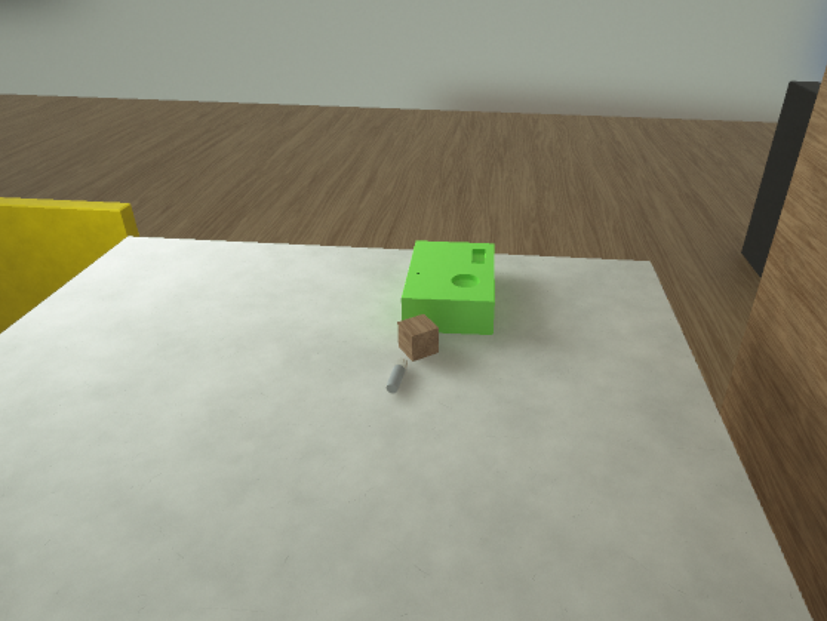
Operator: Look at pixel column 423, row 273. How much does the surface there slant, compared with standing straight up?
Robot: roughly 90°
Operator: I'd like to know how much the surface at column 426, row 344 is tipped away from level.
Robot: roughly 90°
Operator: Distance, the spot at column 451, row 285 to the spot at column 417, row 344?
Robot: roughly 10cm
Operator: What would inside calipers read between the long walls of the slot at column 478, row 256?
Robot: roughly 2cm
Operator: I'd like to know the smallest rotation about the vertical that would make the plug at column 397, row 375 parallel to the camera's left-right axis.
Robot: roughly 78°
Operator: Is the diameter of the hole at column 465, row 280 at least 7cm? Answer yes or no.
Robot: no
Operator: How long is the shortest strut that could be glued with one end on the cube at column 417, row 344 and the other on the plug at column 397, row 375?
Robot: roughly 1cm
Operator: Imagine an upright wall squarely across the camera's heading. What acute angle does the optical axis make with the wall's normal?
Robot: roughly 32°
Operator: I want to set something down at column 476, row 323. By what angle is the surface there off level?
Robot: roughly 90°
